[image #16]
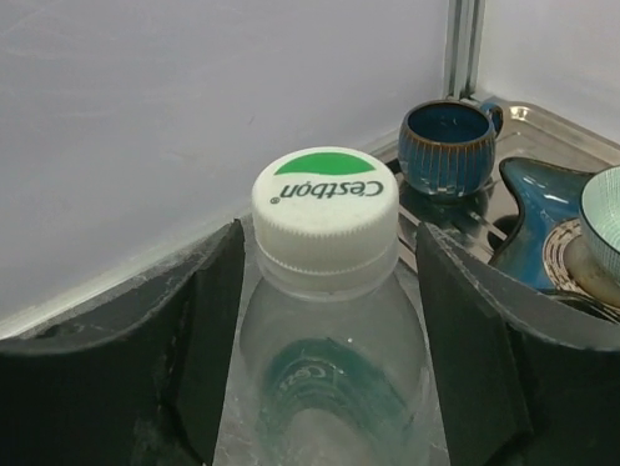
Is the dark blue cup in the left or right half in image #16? Right
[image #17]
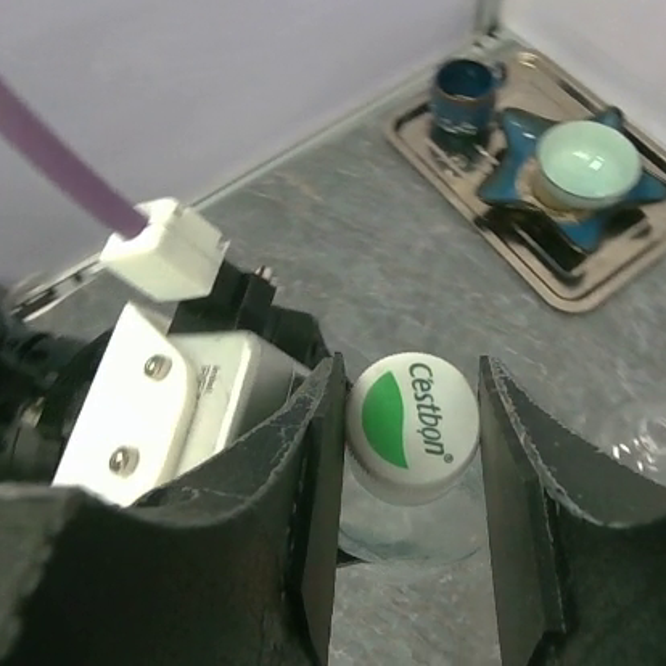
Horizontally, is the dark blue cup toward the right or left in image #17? Right
